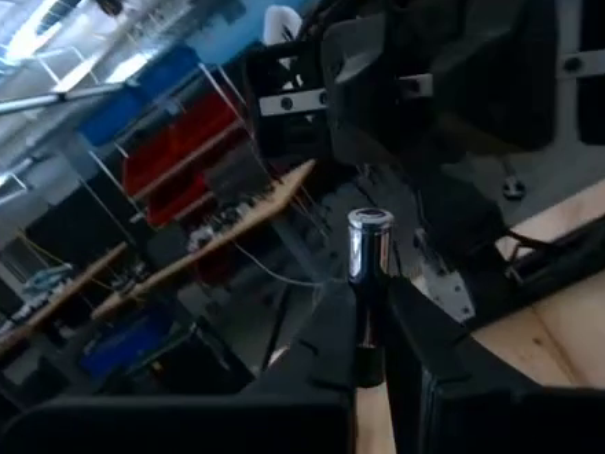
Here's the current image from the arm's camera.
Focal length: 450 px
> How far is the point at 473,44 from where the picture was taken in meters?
0.143 metres
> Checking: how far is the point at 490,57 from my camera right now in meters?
0.140 metres
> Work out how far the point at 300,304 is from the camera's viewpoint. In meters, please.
3.035 metres
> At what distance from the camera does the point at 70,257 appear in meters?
4.320 metres
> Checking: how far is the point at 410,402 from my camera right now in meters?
0.071 metres
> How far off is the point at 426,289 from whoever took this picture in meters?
0.658 metres
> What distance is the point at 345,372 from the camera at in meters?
0.063 metres
